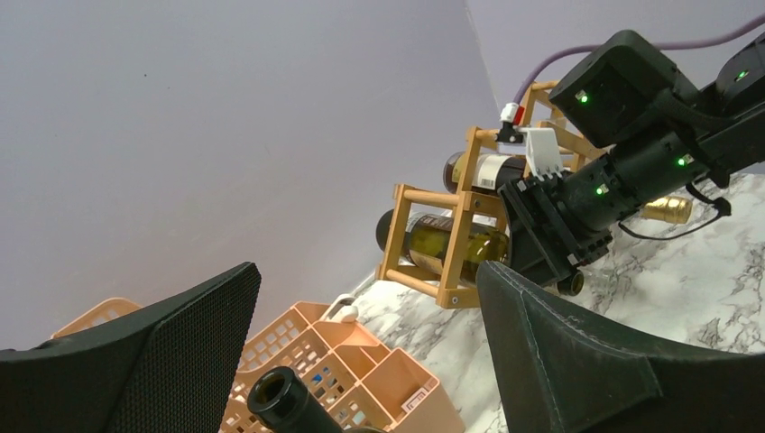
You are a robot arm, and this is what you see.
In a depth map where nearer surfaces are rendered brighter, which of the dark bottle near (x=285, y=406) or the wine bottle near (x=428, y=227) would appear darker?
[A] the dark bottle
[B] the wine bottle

B

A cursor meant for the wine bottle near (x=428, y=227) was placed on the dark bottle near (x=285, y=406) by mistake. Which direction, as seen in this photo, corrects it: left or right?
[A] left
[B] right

B

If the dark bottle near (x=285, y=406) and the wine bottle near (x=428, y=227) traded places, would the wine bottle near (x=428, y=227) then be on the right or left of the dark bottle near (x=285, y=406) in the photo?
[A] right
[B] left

B

